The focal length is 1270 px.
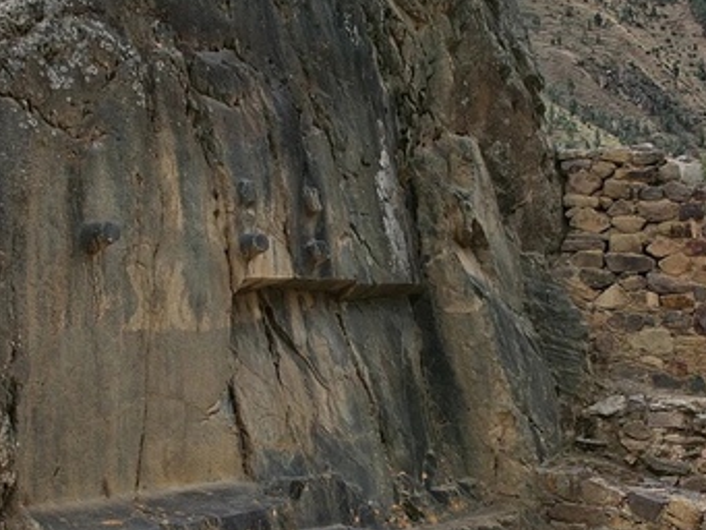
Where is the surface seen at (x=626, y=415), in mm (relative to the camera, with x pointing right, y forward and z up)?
(2461, 11340, -1351)

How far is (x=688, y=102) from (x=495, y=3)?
42422 millimetres

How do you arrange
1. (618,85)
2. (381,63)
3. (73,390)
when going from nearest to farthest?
(73,390), (381,63), (618,85)

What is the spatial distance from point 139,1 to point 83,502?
295 centimetres

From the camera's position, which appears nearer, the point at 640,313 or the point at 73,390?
the point at 73,390

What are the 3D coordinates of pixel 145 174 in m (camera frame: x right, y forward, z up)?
(-1.17, 7.23, 0.51)

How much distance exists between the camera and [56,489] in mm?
6401

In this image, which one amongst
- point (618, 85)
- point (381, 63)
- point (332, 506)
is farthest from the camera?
point (618, 85)

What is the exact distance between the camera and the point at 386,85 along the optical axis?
34.5ft

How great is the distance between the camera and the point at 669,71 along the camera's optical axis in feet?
178

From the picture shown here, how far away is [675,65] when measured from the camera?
179 feet

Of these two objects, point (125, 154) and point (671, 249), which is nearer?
point (125, 154)

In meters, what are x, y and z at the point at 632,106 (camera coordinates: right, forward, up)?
(10.74, 48.80, 6.08)

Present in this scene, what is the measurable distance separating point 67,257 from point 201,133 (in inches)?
57.5

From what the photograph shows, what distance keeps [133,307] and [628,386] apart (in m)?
6.29

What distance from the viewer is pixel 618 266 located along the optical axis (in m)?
12.4

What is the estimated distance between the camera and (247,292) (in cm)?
823

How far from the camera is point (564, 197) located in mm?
12621

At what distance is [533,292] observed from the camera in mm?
12047

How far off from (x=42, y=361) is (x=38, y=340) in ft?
0.35

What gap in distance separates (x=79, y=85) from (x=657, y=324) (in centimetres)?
716

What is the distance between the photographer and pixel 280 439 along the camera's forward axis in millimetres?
8047

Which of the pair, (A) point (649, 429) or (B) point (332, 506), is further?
(A) point (649, 429)
